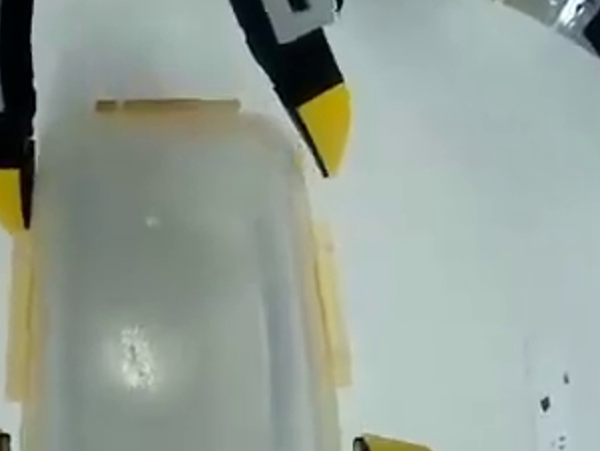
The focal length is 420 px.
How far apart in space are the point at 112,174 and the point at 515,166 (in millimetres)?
336

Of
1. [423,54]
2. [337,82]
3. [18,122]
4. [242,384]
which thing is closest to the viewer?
[18,122]

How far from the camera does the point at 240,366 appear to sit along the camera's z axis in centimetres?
18.4

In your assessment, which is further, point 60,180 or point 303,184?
point 303,184

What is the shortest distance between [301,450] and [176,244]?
0.403 ft

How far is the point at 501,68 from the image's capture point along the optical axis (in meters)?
0.425

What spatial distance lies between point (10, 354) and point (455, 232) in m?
0.290

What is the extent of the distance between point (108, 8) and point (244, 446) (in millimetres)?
334

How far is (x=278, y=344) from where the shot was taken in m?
0.202

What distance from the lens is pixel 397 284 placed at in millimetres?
255

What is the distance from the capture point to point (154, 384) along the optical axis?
0.549 ft

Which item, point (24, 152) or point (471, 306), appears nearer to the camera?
point (24, 152)

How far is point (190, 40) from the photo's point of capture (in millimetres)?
293

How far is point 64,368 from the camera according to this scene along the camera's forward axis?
0.531 ft

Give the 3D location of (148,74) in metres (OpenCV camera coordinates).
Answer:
(-0.101, -0.107, 0.267)

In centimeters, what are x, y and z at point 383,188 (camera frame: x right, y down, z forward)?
(5.8, -2.5, 28.3)

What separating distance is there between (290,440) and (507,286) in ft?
0.649

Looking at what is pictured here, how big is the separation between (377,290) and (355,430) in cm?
8.2

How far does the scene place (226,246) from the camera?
0.215 meters

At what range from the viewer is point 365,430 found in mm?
211

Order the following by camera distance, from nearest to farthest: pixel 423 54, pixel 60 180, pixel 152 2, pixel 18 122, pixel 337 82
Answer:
1. pixel 18 122
2. pixel 337 82
3. pixel 60 180
4. pixel 152 2
5. pixel 423 54

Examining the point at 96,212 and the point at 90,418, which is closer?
the point at 90,418

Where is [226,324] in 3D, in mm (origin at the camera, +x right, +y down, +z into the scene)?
(-33, 46, 191)
